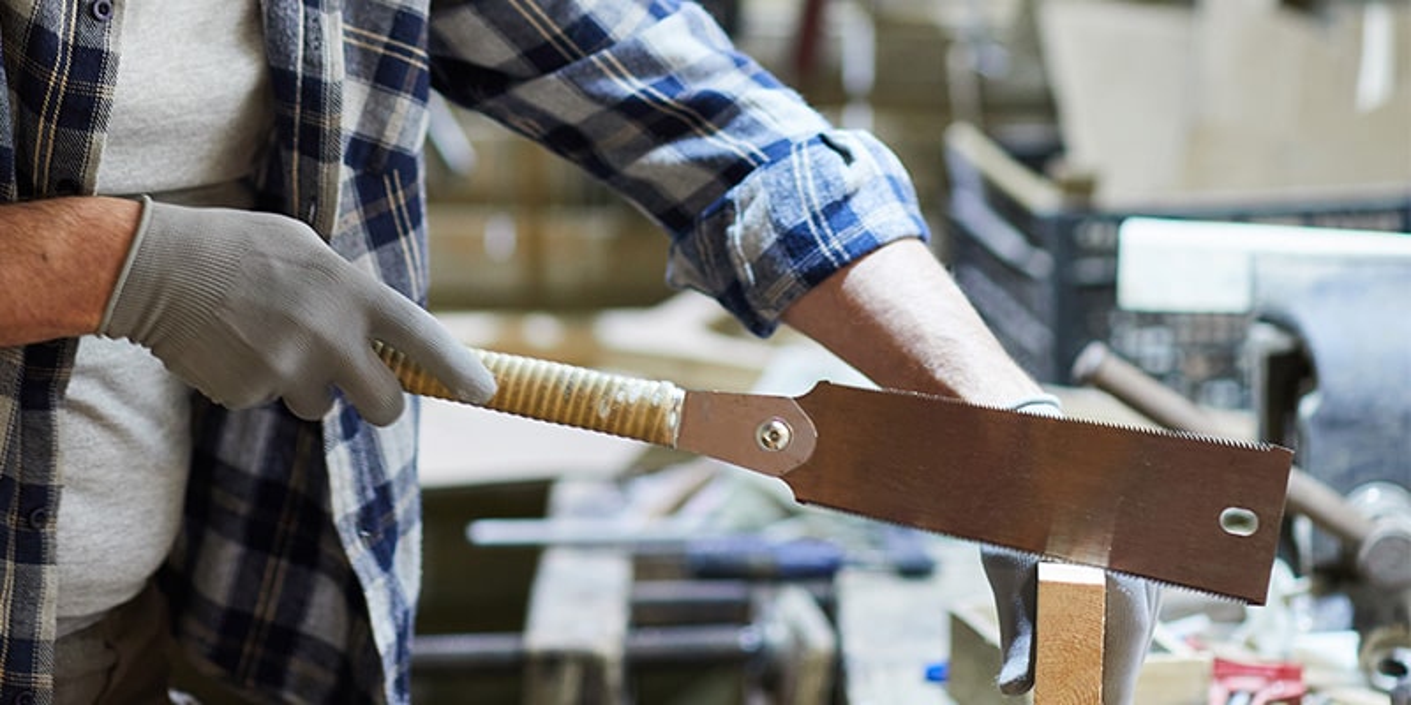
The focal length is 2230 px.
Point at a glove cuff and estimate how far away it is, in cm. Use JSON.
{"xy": [168, 279], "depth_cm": 104.8}
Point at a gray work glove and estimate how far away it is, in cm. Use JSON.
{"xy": [272, 316], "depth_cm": 105.4}
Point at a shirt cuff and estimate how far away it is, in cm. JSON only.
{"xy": [798, 224], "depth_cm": 119.8}
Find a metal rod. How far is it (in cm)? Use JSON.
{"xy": [634, 645], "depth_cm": 175.2}
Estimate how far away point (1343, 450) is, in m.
1.51
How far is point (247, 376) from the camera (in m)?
1.06
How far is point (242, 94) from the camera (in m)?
1.15
